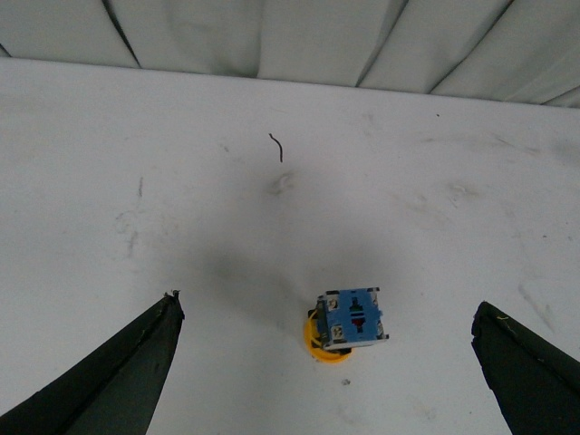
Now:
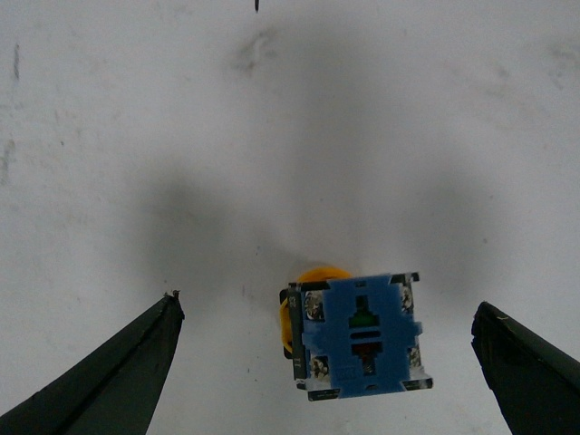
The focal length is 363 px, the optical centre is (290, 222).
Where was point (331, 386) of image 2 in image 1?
[343, 337]
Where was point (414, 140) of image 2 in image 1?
[375, 235]
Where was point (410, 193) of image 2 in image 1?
[375, 265]
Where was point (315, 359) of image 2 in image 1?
[334, 326]
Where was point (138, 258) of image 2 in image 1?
[212, 303]
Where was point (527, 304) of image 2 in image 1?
[451, 333]
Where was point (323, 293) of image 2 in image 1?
[337, 295]
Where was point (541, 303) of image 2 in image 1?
[459, 331]
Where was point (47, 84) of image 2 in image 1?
[158, 200]
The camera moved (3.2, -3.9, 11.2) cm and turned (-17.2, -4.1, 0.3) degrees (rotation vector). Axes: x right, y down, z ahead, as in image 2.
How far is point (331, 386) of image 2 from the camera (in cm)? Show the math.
Same point in image 1: (343, 337)
Lens distortion: small
Without the rotation = (343, 337) rotated by (17.2, 4.1, -0.3) degrees = (367, 225)
Disparity in y = 225 - 386 = -161 px
Pixels from centre = 225 - 222 = 3 px
Depth = (focal length * move down - pixels from centre * move ahead) / disparity = (363 * (-3.9) - 3 * 11.2) / (-161) = (-1415.7 - 33.6) / (-161) = -1449.3 / (-161) = 9.0 cm
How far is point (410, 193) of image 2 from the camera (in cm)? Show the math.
Same point in image 1: (375, 265)
Lens distortion: small
Without the rotation = (375, 265) rotated by (17.2, 4.1, -0.3) degrees = (404, 154)
Disparity in y = 154 - 193 = -39 px
Pixels from centre = 154 - 222 = -68 px
Depth = (focal length * move down - pixels from centre * move ahead) / disparity = (363 * (-3.9) - (-68) * 11.2) / (-39) = (-1415.7 - (-761.6)) / (-39) = -654.1 / (-39) = 16.8 cm
